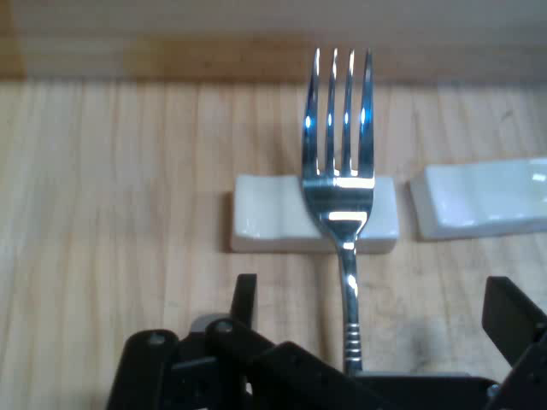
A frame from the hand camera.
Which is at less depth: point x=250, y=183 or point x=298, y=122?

Point x=250, y=183, by the look of it.

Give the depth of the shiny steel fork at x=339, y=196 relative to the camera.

22.9 cm.

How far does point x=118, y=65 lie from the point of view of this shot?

I'd say 26.3 cm.

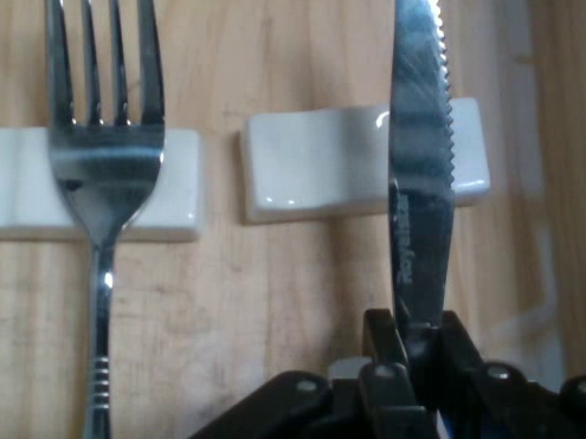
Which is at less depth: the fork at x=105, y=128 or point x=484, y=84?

The fork at x=105, y=128, by the look of it.

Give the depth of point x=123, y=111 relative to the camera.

21.0 cm.

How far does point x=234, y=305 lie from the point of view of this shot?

I'd say 22.5 cm.

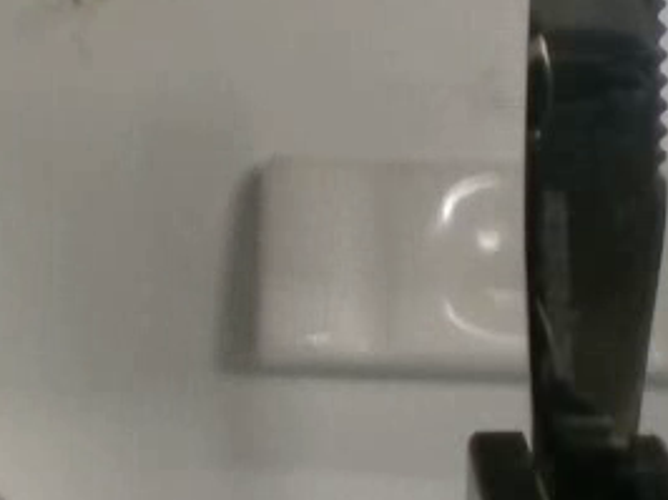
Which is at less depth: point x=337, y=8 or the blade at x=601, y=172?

The blade at x=601, y=172, by the look of it.

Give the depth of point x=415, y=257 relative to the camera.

29.9 cm.

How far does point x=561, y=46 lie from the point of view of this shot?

I'd say 17.4 cm.

